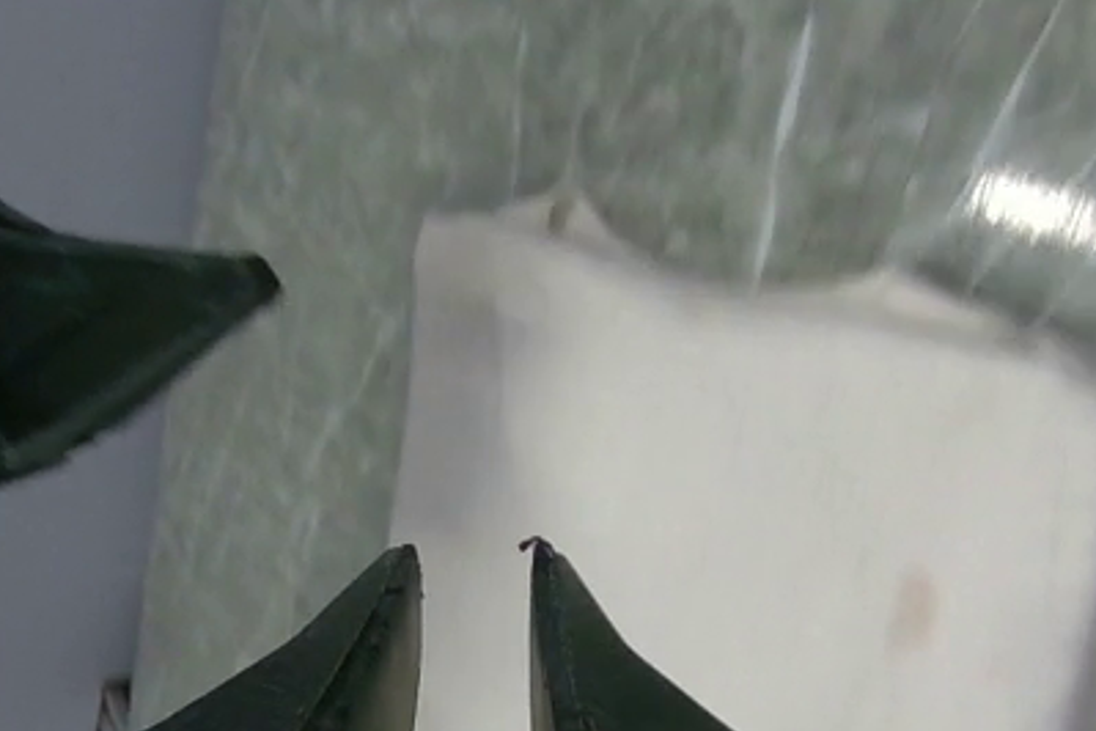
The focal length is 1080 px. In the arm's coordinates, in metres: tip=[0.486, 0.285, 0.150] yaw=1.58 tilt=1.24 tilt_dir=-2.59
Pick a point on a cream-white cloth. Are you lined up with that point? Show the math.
Cream-white cloth: pixel (863, 509)
Going straight down, the gripper lands at: (959, 558)
Offset right in the picture: about -0.023 m
Offset up in the picture: about 0.009 m
Picture right, in the arm's axes = (cos(yaw), sin(yaw)) = (cos(1.58), sin(1.58)) = (-0.009, 1.000)
Picture up, in the arm's axes = (-sin(yaw), cos(yaw)) = (-1.000, -0.009)
Move = offset right * picture right + offset up * picture up = -0.023 * (-0.009, 1.000) + 0.009 * (-1.000, -0.009) = (-0.009, -0.023) m
Goal = tip + move = (0.486, 0.285) + (-0.009, -0.023) = (0.477, 0.262) m
Distance to move = sqrt((-0.009)^2 + (-0.023)^2) = 0.025 m
Lined up (within 0.02 m)? 0.025 >= 0.02, so no
